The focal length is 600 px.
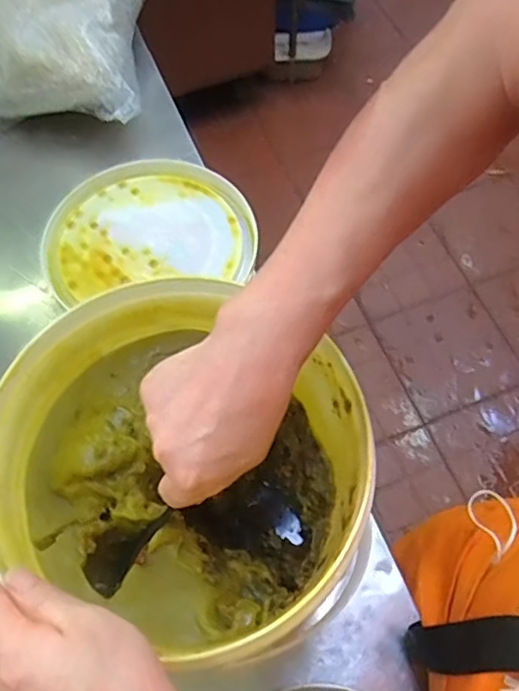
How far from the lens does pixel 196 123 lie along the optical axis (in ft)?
6.333

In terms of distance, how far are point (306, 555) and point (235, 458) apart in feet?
0.615

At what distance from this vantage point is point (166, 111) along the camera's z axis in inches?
32.81

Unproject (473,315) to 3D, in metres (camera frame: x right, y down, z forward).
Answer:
(0.592, -0.080, 1.645)

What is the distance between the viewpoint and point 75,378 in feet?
1.458

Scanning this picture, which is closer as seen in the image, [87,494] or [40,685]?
[40,685]

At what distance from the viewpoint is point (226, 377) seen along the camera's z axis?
0.317 m

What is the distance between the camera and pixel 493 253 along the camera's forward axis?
172.6 cm

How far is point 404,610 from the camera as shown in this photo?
0.520 m

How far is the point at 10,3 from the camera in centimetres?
72.8

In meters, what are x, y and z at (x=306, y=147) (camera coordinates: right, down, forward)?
(0.152, -0.638, 1.944)

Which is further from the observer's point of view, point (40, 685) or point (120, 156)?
point (120, 156)

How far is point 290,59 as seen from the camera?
6.533 feet

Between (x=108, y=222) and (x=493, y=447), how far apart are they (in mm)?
1122

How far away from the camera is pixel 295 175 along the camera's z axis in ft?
6.165

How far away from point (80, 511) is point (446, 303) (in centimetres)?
142.0

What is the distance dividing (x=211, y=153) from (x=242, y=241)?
1.304m

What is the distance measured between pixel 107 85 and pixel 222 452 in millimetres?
584

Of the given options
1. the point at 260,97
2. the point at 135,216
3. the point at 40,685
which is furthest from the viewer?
the point at 260,97

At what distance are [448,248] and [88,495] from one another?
150.3 centimetres

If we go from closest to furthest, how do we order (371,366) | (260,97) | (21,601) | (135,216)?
(21,601) → (135,216) → (371,366) → (260,97)

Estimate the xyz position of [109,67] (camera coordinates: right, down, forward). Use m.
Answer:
(-0.181, -0.335, 0.731)

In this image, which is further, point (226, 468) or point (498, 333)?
point (498, 333)
